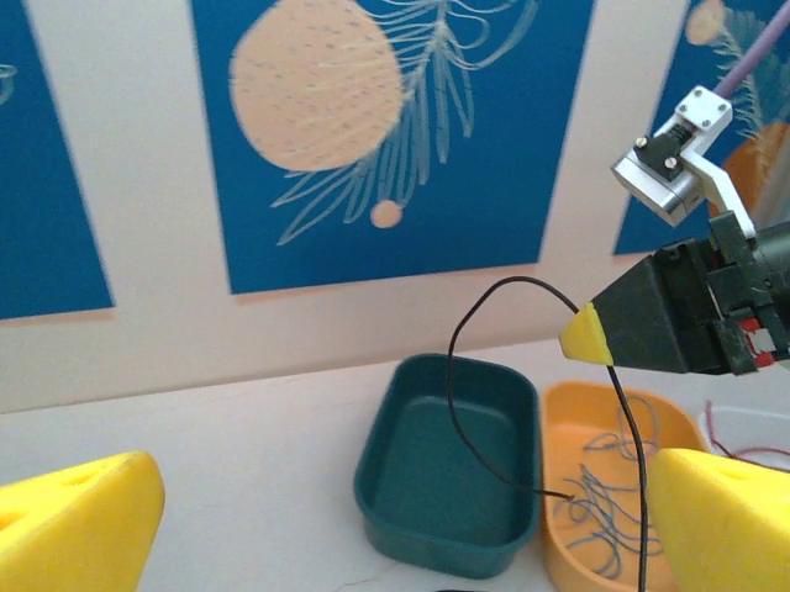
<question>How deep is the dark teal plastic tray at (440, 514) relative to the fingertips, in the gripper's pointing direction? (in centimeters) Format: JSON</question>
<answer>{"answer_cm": 26.7}</answer>
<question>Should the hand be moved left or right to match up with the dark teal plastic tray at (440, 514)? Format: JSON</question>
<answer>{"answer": "right"}</answer>
